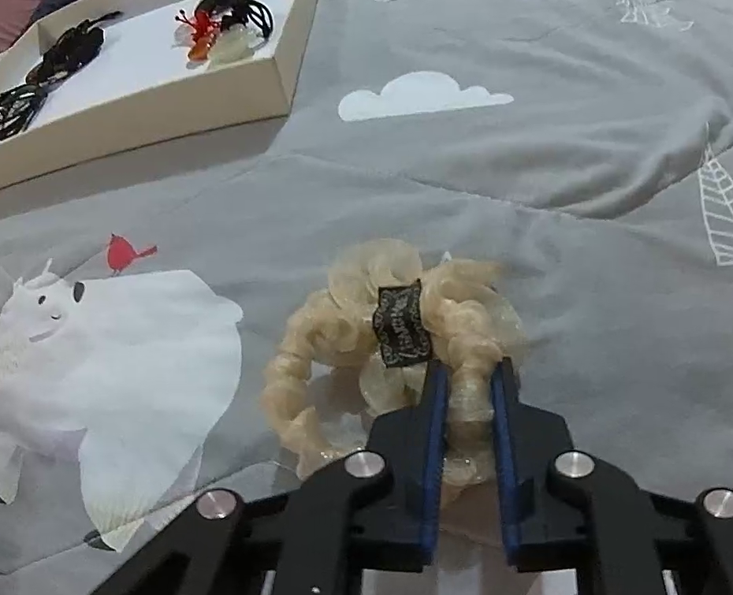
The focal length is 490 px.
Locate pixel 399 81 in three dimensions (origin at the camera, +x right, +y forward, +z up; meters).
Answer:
(0.013, 0.225, 0.107)

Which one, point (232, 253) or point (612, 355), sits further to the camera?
point (232, 253)

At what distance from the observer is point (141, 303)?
181 mm

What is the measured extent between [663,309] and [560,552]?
0.106 metres

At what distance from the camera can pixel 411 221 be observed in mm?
177

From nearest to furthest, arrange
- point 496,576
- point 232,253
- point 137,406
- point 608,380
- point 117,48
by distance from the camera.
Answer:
1. point 496,576
2. point 608,380
3. point 137,406
4. point 232,253
5. point 117,48

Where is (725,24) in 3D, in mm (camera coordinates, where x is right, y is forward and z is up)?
(227, 214, 177)

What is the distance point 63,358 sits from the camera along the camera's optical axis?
175mm

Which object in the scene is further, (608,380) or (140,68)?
(140,68)

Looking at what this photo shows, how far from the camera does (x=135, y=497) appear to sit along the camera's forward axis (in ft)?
0.462

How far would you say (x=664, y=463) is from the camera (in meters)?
0.114

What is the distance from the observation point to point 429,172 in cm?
18.8

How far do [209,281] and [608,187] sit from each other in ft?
0.518

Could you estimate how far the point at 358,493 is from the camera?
77 millimetres

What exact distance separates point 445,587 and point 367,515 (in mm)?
59

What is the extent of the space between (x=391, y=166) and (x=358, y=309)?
0.259 ft

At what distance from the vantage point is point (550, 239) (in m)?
0.161

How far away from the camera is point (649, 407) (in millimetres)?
124

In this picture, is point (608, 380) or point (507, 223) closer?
point (608, 380)

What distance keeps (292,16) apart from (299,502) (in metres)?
0.241

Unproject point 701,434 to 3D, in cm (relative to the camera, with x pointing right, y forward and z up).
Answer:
(9.6, 11.5, -4.4)

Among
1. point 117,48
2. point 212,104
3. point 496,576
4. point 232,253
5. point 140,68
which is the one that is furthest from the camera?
point 117,48

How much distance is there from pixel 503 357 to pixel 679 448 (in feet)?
0.205
